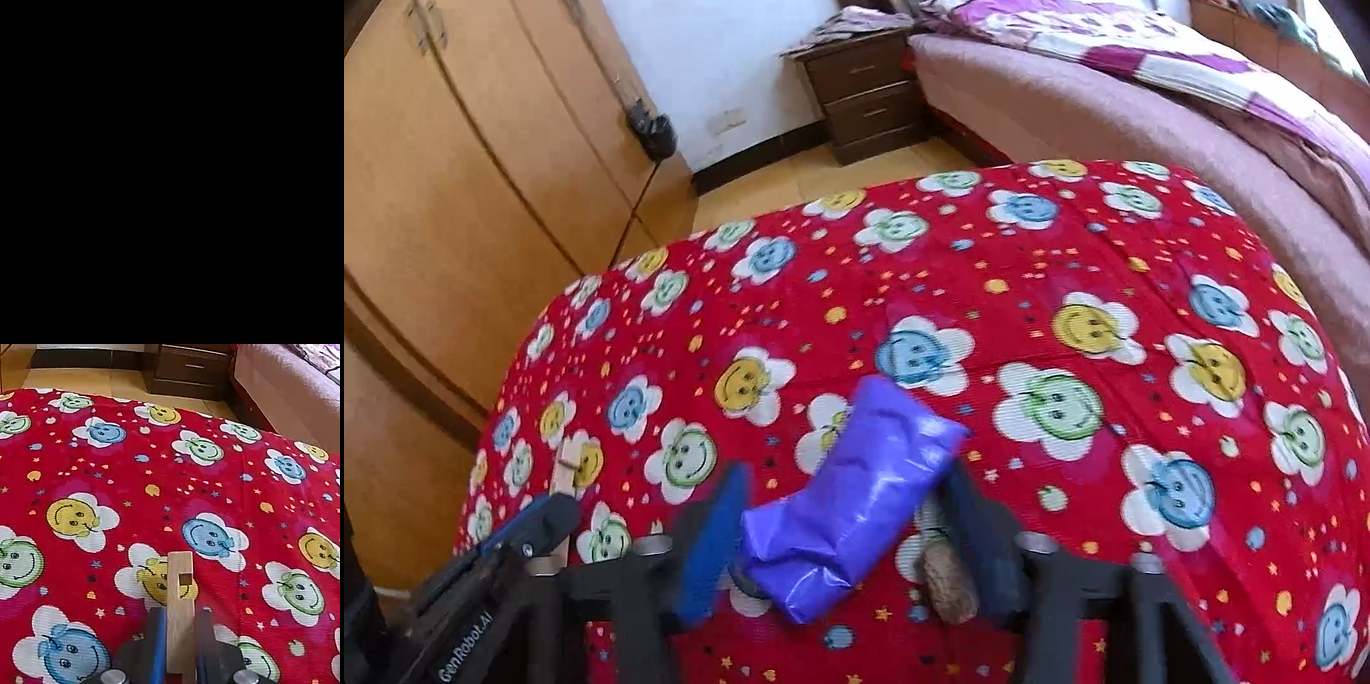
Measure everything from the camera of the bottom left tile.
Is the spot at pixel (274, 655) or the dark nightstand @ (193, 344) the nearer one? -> spot at pixel (274, 655)
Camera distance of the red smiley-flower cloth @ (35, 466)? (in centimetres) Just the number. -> 18.1
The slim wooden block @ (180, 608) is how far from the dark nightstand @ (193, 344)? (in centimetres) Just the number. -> 155.0
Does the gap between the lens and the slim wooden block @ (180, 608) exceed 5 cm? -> yes
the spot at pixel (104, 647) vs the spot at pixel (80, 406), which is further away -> spot at pixel (80, 406)
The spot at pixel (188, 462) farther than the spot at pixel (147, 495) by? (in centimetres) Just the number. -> 3.1
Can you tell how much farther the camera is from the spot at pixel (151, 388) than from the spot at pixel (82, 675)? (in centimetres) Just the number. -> 142.3
